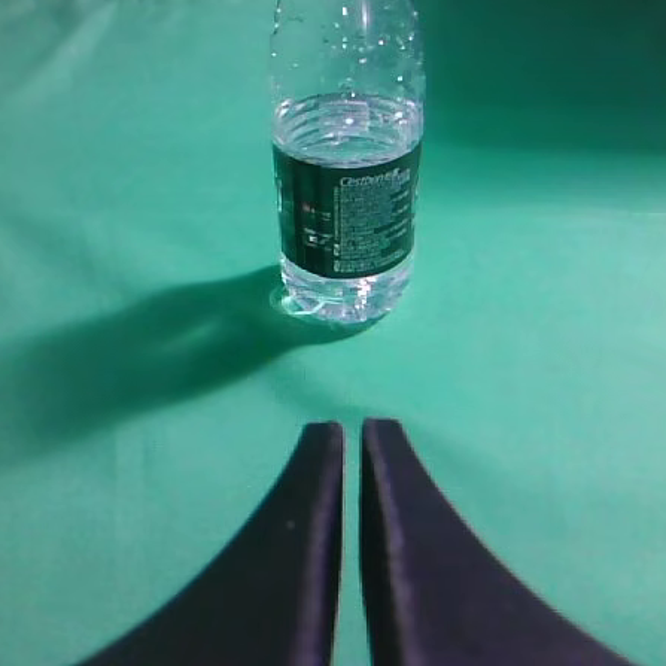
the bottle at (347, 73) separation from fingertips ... 17.6 cm
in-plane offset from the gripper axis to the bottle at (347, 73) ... left by 0.2 cm, then up by 4.9 cm
